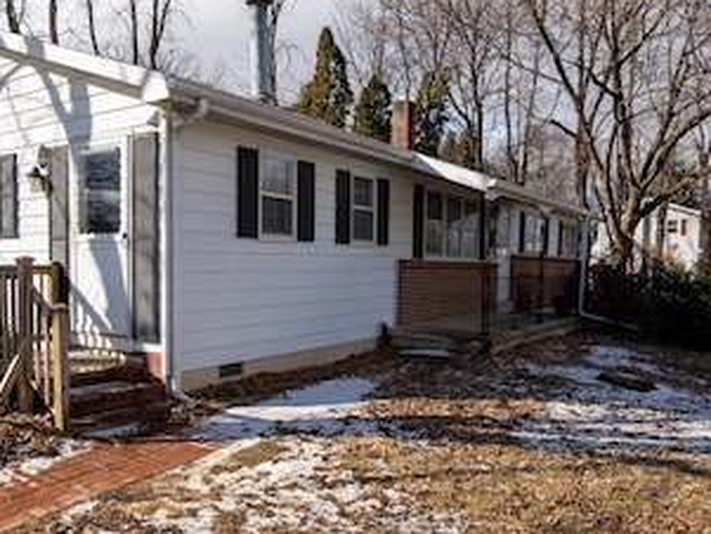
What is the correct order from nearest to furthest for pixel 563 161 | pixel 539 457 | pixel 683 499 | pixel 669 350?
1. pixel 683 499
2. pixel 539 457
3. pixel 669 350
4. pixel 563 161

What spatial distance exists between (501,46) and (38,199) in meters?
15.6

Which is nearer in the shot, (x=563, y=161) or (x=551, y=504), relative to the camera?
(x=551, y=504)

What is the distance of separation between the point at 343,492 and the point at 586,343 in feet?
32.9

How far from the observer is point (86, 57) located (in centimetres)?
698

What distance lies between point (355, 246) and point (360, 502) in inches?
230

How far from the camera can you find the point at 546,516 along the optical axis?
4253 mm

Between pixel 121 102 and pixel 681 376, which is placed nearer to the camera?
pixel 121 102

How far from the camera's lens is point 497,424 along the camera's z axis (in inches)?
262

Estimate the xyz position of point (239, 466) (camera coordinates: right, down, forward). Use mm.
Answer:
(-939, 1602, 4978)

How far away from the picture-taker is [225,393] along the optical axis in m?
7.11

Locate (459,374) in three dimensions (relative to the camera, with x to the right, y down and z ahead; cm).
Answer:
(141, 152, 907)

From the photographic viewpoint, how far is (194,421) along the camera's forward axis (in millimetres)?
6249

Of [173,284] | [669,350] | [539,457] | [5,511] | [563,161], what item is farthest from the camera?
[563,161]

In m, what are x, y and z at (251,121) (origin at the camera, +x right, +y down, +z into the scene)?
(-1.19, -1.59, 7.27)

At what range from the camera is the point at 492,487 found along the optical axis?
475 centimetres

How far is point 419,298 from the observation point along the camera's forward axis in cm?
1183

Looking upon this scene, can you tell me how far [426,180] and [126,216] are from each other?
6.09 meters

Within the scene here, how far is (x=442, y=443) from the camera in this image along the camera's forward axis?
5867 mm

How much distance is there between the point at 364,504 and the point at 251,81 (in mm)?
8285

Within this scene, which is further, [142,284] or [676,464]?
[142,284]

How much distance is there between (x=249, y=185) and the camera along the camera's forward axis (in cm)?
771

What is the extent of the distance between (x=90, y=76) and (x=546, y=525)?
6.47 metres
